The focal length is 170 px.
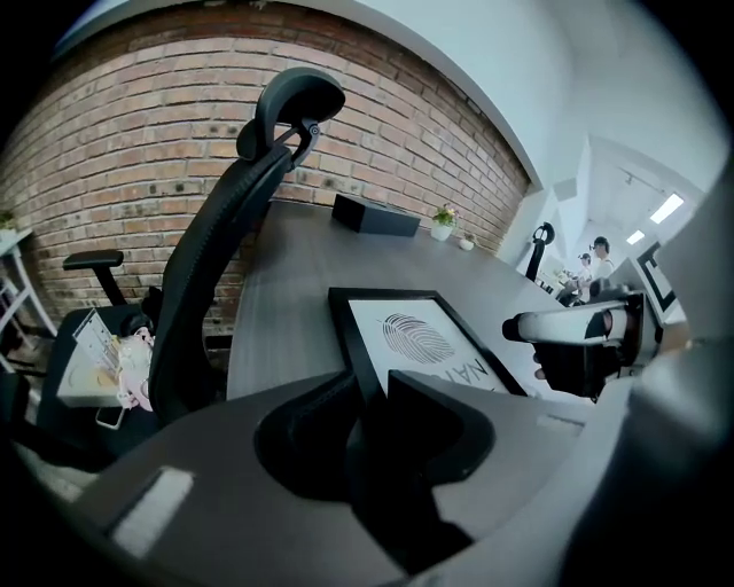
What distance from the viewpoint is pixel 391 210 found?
456 millimetres

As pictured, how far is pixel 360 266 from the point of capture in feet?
0.86

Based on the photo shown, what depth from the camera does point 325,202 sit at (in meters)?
0.58

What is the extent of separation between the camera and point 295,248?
25.3 cm

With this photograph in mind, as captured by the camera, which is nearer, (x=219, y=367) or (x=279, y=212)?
(x=279, y=212)

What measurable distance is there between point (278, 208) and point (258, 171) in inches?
15.88

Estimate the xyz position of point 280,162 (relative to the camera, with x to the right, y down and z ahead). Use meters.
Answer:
(-0.071, -0.102, 0.111)

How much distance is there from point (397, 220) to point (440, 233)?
0.915ft

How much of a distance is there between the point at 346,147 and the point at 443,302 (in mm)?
593

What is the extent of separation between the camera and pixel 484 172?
2.533 ft

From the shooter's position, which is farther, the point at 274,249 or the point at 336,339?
the point at 274,249

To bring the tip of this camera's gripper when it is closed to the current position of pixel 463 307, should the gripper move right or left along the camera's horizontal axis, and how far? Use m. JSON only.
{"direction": "right", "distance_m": 0.138}

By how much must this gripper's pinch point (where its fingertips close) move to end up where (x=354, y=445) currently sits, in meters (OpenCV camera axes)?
(-0.017, 0.046, -0.022)

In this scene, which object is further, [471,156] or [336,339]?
[471,156]

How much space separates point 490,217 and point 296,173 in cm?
121.7

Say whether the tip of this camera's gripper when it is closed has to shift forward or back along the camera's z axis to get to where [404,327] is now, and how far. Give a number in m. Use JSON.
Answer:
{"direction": "forward", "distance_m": 0.052}

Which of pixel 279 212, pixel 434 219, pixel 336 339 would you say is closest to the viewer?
pixel 336 339

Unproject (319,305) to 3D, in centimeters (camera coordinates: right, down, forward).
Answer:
(-4.9, 1.6, 16.5)

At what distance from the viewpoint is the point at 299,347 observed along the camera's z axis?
12.0 centimetres

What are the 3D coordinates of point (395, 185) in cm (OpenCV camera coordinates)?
(10.3, -42.7, 64.3)

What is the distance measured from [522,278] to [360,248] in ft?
2.80

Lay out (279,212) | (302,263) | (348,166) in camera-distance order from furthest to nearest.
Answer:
(348,166), (279,212), (302,263)

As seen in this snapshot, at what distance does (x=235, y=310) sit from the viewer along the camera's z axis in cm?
64.1

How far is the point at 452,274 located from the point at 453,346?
248 millimetres

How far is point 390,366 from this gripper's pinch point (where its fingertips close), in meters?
0.01

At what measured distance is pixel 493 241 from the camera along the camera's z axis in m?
1.21

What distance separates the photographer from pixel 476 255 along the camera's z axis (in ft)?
2.30
